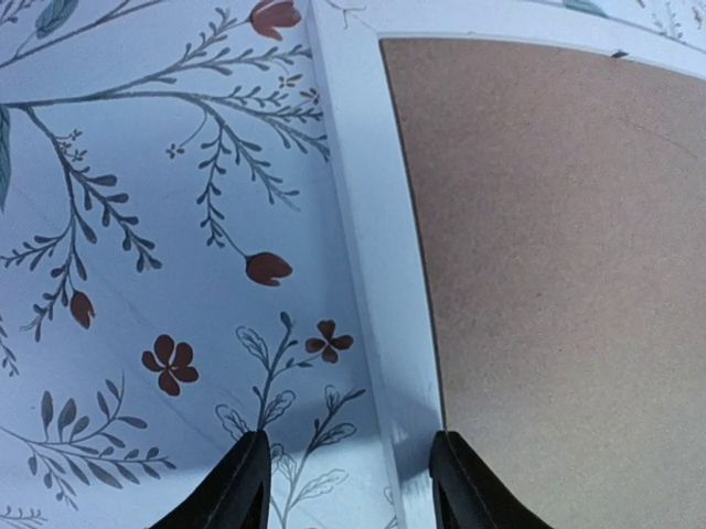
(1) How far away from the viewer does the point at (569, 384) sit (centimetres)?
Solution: ~11.6 centimetres
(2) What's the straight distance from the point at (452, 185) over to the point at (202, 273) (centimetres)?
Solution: ~7.4 centimetres
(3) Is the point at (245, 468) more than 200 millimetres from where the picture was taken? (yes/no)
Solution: no
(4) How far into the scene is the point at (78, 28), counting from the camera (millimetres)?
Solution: ~82 millimetres
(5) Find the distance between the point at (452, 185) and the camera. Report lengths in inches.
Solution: ~4.1 inches
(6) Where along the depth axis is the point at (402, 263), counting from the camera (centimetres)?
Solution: ~10.1 centimetres
